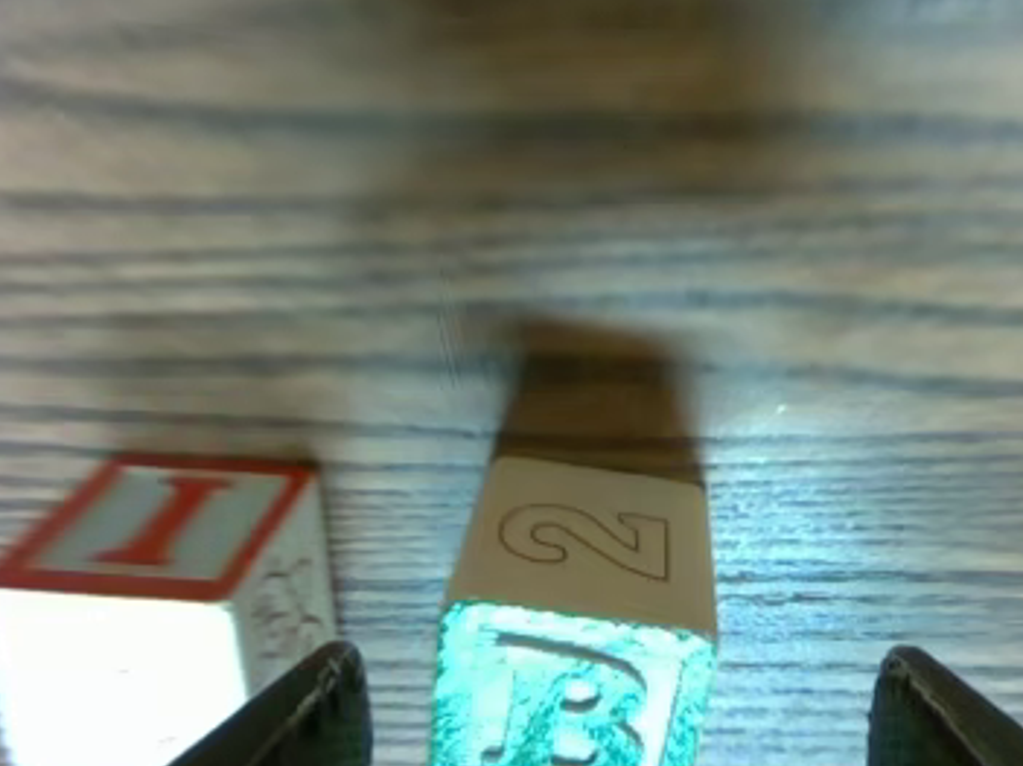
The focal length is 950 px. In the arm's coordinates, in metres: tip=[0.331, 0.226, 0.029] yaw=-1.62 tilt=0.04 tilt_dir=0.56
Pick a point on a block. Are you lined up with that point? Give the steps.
Block: at (147, 607)
Where the gripper would land: (615, 648)
Offset right in the picture: about -0.051 m
Offset up in the picture: about 0.002 m
Picture right, in the arm's axes = (cos(yaw), sin(yaw)) = (cos(-1.62), sin(-1.62)) = (-0.049, -0.999)
Picture up, in the arm's axes = (-sin(yaw), cos(yaw)) = (0.999, -0.049)
Move = offset right * picture right + offset up * picture up = -0.051 * (-0.049, -0.999) + 0.002 * (0.999, -0.049) = (0.004, 0.051) m
New position = tip + move = (0.331, 0.226) + (0.004, 0.051) = (0.335, 0.277) m
Length of the move = sqrt(0.004^2 + 0.051^2) = 0.051 m
Lined up (within 0.02 m)? 0.051 >= 0.02, so no
